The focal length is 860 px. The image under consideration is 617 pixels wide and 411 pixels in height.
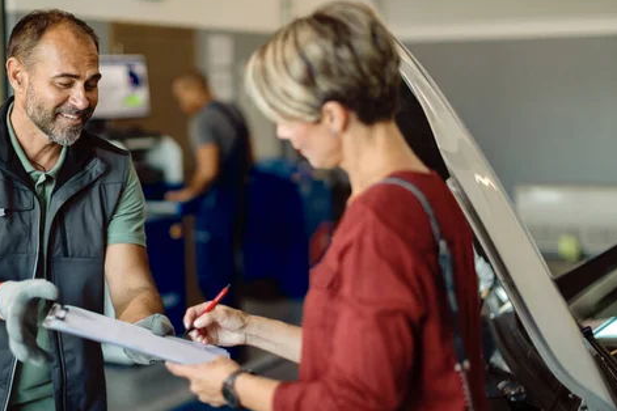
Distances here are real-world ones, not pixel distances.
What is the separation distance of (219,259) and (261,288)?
127 cm

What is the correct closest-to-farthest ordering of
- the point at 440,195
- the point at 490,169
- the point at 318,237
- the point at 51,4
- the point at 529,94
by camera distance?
the point at 440,195 → the point at 490,169 → the point at 51,4 → the point at 318,237 → the point at 529,94

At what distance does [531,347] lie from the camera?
7.51 feet

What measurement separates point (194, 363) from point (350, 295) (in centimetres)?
35

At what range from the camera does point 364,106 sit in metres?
1.33

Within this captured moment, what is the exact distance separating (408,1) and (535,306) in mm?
7719

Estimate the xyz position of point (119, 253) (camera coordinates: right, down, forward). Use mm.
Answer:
(-451, 114, 2054)

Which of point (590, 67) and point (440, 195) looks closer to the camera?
point (440, 195)

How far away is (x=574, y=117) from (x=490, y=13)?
1.31 metres

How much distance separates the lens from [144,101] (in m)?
6.07

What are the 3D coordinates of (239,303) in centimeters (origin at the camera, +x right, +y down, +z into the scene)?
(-48, 67, 595)

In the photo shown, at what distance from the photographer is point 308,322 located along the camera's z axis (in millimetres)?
1357

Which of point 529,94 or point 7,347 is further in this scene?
point 529,94

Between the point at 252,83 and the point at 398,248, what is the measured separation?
0.36 m

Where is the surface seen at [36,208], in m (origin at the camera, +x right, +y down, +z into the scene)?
(-0.61, 0.01, 1.93)

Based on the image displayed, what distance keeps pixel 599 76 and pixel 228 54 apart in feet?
11.4

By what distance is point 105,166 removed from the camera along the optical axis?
2.02 metres

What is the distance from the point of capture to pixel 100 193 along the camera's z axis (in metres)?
2.02

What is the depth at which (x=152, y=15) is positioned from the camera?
20.7 ft

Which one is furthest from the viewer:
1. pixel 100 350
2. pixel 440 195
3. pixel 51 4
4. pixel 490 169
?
pixel 51 4

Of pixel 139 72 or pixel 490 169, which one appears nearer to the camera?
pixel 490 169

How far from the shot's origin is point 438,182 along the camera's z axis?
4.47 ft

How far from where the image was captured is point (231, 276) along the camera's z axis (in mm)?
5861
